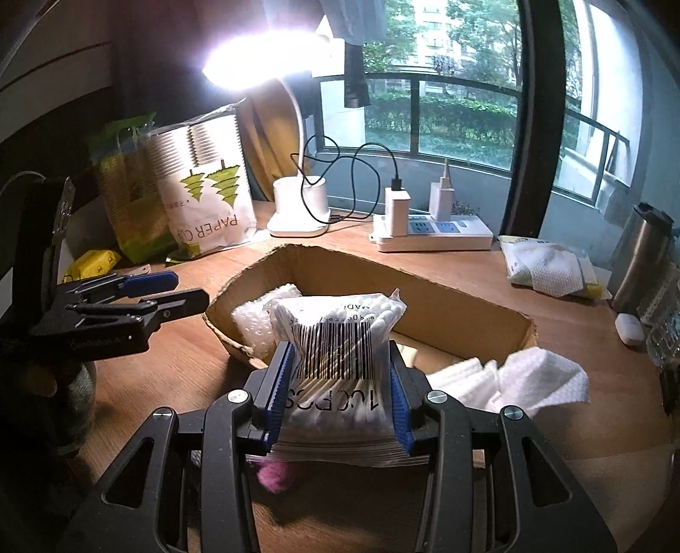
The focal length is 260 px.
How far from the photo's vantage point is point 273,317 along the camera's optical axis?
0.130 metres

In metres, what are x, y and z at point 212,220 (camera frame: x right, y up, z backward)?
(-0.186, 0.086, -0.359)

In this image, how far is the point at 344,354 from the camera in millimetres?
108

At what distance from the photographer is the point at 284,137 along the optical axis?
40.7 cm

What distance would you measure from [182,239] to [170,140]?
161 mm

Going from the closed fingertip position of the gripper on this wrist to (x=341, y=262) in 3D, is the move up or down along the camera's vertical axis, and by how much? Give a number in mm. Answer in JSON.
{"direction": "up", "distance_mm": 51}

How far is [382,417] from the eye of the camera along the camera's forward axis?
9.2 cm

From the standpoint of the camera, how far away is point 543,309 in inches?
10.19

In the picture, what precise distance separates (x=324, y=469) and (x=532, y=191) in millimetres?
520

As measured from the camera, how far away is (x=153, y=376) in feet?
0.721

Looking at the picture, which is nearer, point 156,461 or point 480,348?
point 156,461

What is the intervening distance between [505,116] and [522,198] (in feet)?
0.549

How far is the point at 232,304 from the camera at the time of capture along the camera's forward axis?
0.763 ft

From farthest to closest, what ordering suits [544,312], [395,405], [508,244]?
[508,244] → [544,312] → [395,405]

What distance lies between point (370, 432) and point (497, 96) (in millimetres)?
561

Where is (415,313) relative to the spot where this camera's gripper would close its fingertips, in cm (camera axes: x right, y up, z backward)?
(7.3, 0.3, -10.5)

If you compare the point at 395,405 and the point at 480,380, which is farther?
the point at 480,380

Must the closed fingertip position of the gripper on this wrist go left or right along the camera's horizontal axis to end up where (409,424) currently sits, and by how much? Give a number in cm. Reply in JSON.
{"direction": "right", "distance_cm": 2.2}

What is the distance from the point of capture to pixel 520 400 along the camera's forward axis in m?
0.108

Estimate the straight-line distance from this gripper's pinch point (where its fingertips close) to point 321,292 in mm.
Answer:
165

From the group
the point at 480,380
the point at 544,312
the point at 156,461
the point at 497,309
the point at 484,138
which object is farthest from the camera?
the point at 484,138

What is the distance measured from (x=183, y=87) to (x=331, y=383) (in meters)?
0.501

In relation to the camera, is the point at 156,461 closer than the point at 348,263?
Yes

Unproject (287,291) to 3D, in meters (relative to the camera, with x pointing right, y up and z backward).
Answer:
(-0.048, -0.013, -0.251)

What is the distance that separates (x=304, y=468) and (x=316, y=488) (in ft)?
0.062

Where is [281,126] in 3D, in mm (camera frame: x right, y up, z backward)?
(-95, 262, -394)

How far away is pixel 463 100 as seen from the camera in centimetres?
37.9
